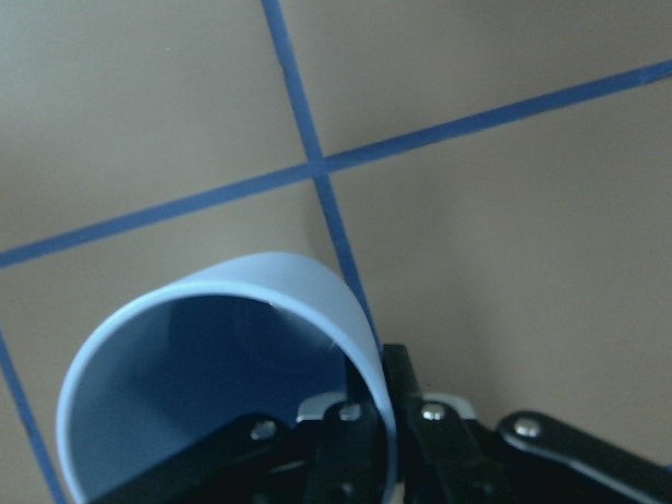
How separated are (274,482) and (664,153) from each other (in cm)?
29.6

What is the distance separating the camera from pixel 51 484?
35.1cm

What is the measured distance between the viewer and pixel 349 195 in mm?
310

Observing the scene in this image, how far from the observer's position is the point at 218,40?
303 millimetres

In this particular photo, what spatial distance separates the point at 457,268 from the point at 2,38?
312 mm

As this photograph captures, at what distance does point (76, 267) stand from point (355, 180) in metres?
0.19

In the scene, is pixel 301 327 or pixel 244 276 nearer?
pixel 244 276

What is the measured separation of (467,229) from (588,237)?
72mm

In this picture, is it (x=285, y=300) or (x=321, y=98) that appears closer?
(x=285, y=300)

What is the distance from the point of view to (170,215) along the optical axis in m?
0.32

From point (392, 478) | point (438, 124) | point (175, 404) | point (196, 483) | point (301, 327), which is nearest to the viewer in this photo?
point (196, 483)

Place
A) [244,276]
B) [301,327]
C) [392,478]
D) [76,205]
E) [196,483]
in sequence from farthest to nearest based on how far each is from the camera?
[76,205] → [301,327] → [244,276] → [392,478] → [196,483]

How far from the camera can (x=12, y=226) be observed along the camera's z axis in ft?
1.08

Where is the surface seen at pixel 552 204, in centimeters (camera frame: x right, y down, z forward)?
(12.9, -2.8, 30.1)

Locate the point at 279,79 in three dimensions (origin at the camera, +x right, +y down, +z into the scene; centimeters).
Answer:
(-3.3, -10.3, 30.4)

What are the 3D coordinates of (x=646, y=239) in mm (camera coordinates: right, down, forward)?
(184, -7, 300)

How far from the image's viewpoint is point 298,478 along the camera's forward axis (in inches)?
3.31

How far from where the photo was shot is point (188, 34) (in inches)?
11.98

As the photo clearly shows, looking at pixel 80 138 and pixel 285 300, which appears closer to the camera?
pixel 285 300

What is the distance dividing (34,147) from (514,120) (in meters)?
0.29

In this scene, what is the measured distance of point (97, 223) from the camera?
0.32 meters

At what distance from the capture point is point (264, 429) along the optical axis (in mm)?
108
